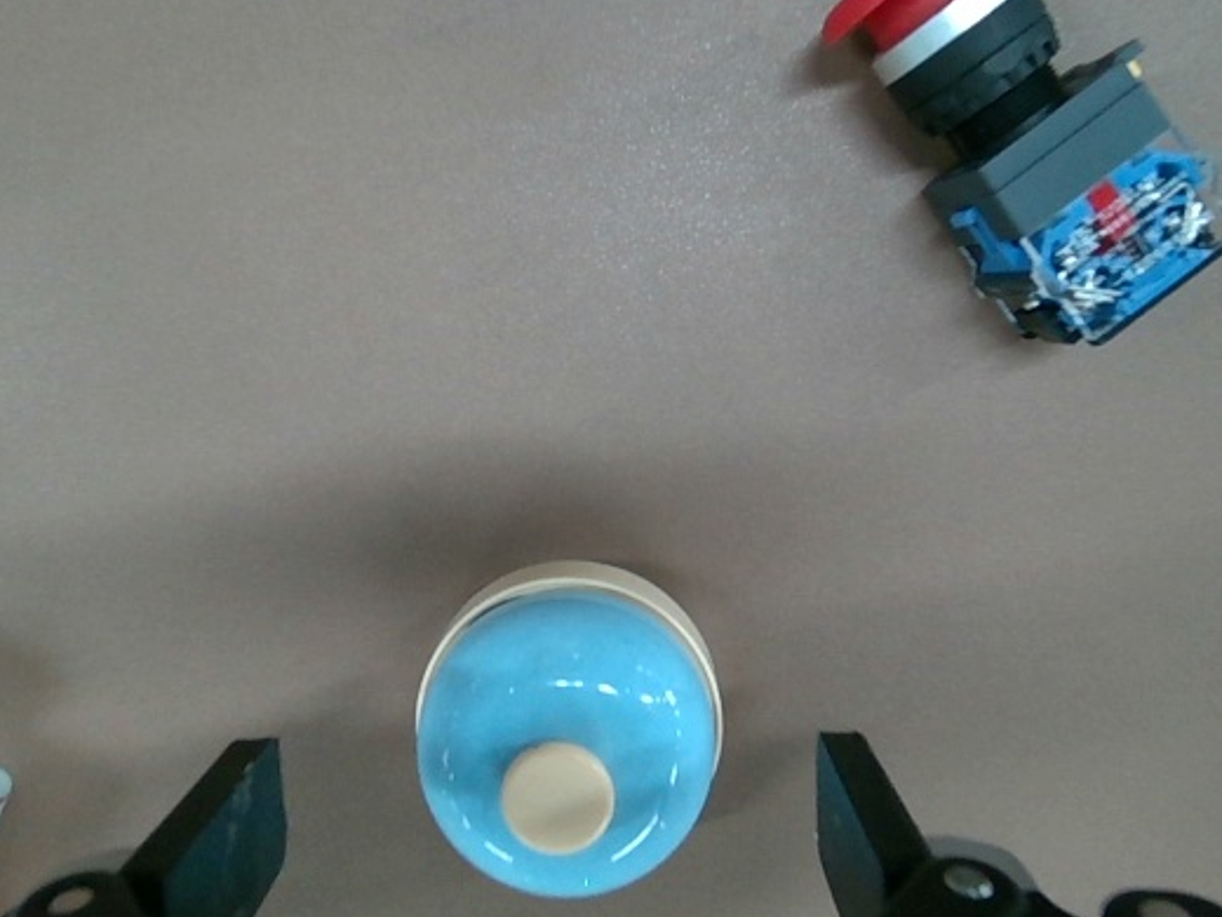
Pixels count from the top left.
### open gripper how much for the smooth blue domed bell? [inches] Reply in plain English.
2.3 inches

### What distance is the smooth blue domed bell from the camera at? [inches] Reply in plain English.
The smooth blue domed bell sits about 6.2 inches away.

